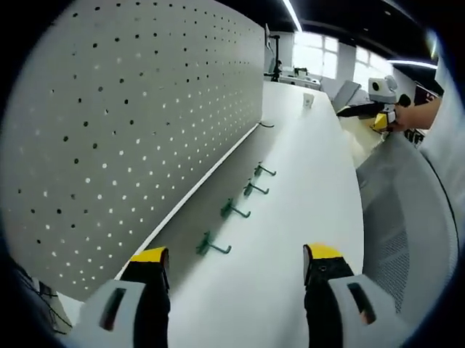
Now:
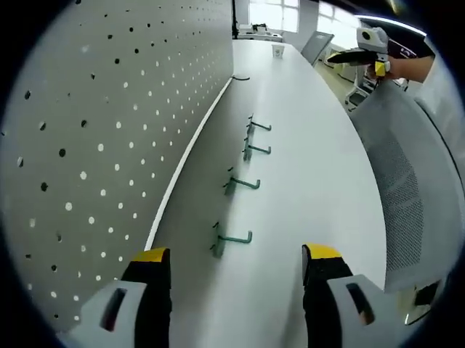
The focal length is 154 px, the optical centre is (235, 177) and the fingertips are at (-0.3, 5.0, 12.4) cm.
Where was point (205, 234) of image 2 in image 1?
[196, 236]
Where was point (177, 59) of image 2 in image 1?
[199, 97]
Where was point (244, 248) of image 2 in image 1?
[222, 256]
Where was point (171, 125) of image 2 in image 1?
[185, 163]
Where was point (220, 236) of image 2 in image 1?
[207, 242]
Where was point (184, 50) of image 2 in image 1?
[208, 91]
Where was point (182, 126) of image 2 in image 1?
[196, 165]
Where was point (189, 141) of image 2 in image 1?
[199, 179]
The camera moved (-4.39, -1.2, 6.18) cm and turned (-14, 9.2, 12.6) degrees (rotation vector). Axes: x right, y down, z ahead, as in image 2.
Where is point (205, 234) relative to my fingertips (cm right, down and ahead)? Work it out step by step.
Same point in image 1: (196, 236)
Lens distortion: too large to triangulate
Depth by eye ≈ 17.4 cm
Right of the camera ≈ -3.6 cm
Down from the camera ≈ 6.9 cm
From the fingertips = (right, down, depth) - fingertips = (-3.6, 6.9, 17.4) - (-0.3, 5.0, 12.4) = (-3.3, 1.9, 5.0) cm
Between the fingers? no
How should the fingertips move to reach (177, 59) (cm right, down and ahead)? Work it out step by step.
Same point in image 1: (199, 97)
Lens distortion: too large to triangulate
Depth by eye ≈ 14.5 cm
Right of the camera ≈ -7.5 cm
Down from the camera ≈ -15.4 cm
From the fingertips = (right, down, depth) - fingertips = (-7.5, -15.4, 14.5) - (-0.3, 5.0, 12.4) = (-7.2, -20.4, 2.1) cm
Between the fingers? no
